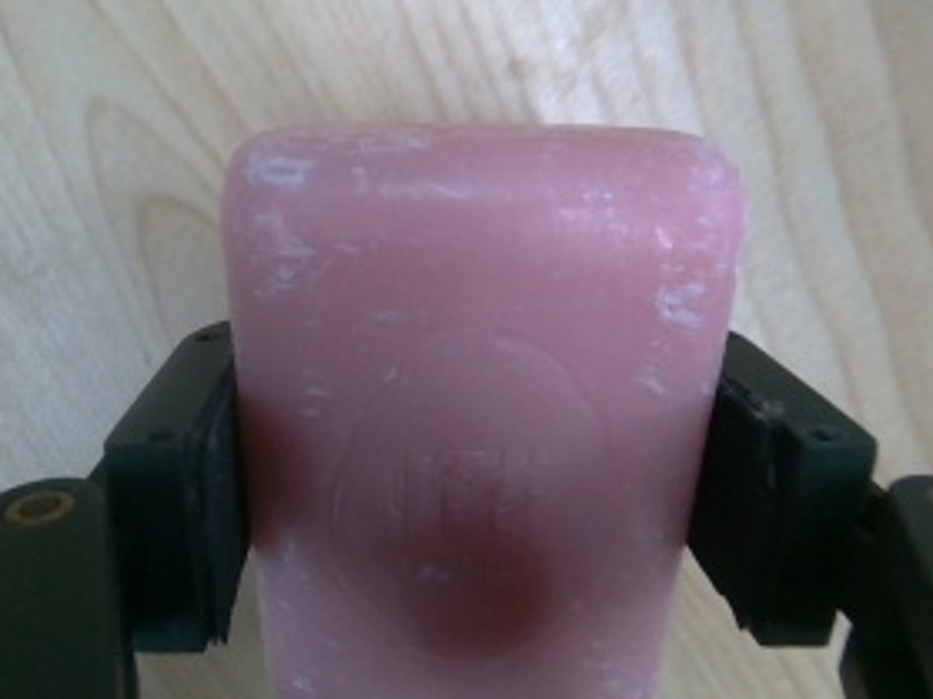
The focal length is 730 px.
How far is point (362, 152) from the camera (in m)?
0.066
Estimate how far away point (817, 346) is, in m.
0.123
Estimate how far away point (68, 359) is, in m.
0.116
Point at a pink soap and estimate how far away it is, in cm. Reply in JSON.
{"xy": [479, 272], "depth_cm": 6.7}
